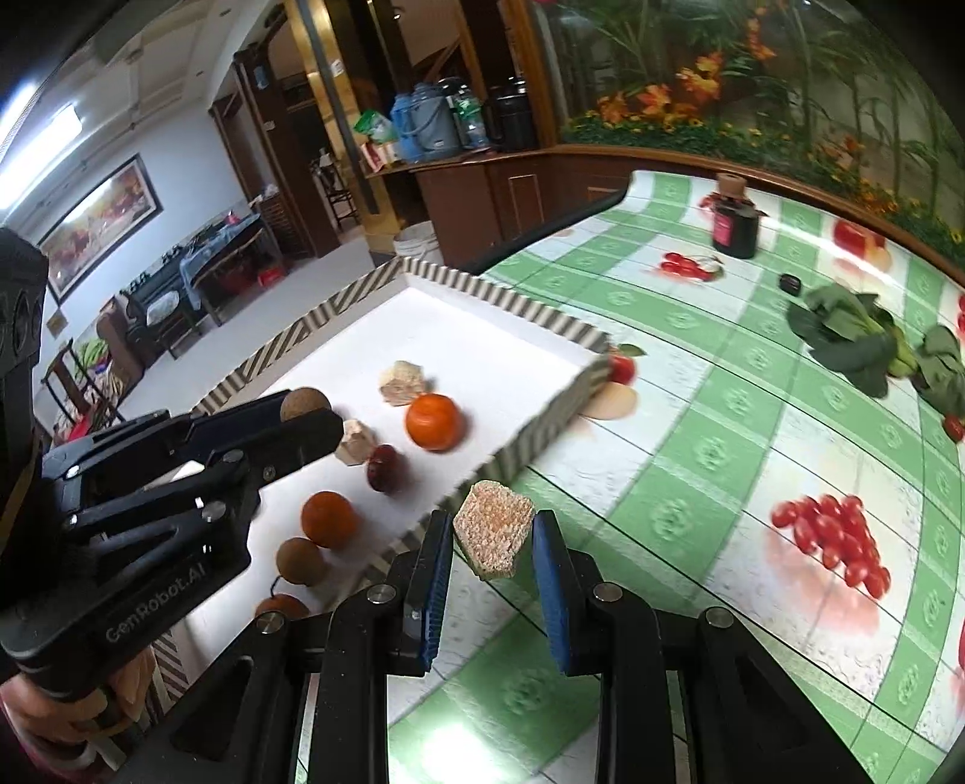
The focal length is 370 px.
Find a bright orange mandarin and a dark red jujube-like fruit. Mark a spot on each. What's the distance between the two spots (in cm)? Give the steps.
Bright orange mandarin: at (432, 420), depth ≈ 20.2 cm
Dark red jujube-like fruit: at (383, 465), depth ≈ 19.7 cm
Offset across the image ≈ 3.6 cm
Depth offset = 20.2 - 19.7 = 0.5 cm
Straight-line distance = √(offset across the image² + depth offset²) = √(3.6² + 0.5²) = 3.6 cm
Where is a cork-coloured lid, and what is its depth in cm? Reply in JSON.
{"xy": [732, 185], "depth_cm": 26.1}
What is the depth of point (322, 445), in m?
0.132
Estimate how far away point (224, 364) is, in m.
2.181
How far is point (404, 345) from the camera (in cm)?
28.7
